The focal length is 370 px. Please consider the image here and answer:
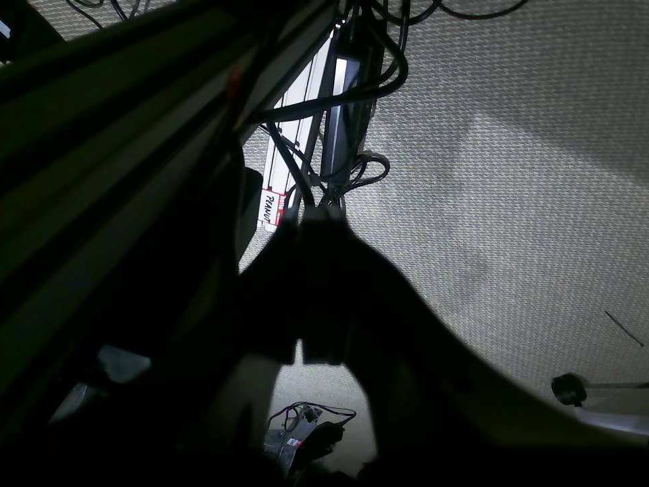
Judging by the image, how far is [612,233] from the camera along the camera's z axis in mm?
620

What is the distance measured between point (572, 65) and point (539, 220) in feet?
0.813

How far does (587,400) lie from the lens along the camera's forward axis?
922 millimetres

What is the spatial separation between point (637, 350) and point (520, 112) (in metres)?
0.615

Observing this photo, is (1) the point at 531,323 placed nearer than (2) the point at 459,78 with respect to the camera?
No

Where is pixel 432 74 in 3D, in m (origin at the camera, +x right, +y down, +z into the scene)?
(0.149, -0.235, 0.516)

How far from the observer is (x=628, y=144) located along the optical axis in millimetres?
527

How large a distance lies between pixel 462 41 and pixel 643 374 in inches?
33.21

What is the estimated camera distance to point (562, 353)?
83.7cm

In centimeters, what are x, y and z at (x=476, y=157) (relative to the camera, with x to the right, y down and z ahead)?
(23.7, -13.3, 58.2)

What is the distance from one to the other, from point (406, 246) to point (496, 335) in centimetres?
32.5

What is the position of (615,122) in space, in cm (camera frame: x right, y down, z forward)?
(39.8, -16.6, 51.0)

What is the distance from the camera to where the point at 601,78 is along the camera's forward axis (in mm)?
481

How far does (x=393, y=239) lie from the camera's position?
721 mm

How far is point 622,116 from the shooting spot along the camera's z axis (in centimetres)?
50.4

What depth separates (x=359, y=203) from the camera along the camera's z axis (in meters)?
0.682

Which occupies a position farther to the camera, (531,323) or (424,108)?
(531,323)

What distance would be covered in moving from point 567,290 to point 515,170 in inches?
11.78

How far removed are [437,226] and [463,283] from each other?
156 millimetres

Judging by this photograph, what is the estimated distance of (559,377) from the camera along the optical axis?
35.40 inches

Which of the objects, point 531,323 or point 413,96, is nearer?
point 413,96
